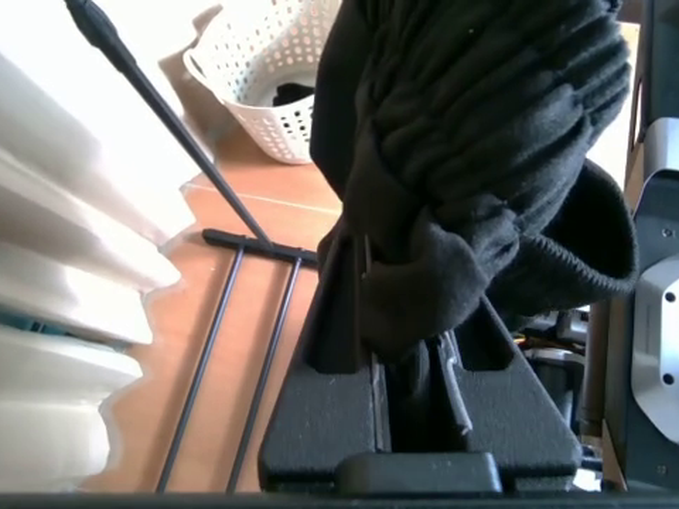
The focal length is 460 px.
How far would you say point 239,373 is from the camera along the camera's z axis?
114.1cm

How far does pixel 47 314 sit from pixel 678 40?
1.008 m

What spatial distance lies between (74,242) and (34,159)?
15.3cm

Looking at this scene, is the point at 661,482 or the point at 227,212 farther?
the point at 227,212

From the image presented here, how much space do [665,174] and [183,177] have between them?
3.599ft

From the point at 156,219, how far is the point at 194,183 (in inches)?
8.46

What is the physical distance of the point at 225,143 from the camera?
1.371 meters

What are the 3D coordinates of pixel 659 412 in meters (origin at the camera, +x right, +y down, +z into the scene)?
(0.231, 0.114, 0.319)

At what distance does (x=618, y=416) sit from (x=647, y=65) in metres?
0.303

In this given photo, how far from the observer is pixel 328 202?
1.261 m

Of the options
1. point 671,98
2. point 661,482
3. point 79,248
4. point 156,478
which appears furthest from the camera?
point 156,478

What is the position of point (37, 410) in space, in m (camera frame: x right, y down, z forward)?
(-0.587, 0.305, 0.913)

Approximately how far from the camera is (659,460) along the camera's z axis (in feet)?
1.033

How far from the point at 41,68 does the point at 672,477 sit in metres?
0.944

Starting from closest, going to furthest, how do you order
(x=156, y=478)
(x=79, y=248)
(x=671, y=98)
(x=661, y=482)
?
(x=661, y=482) < (x=671, y=98) < (x=79, y=248) < (x=156, y=478)

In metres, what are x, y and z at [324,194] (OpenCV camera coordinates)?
(-0.039, -0.165, 1.271)

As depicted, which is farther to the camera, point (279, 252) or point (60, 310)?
point (279, 252)

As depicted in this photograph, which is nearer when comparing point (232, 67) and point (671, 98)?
point (671, 98)

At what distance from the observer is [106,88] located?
865mm

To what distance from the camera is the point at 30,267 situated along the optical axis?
796 millimetres

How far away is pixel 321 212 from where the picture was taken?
125.5 cm

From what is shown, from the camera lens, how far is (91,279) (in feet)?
3.088

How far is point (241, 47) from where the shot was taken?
3.759 feet
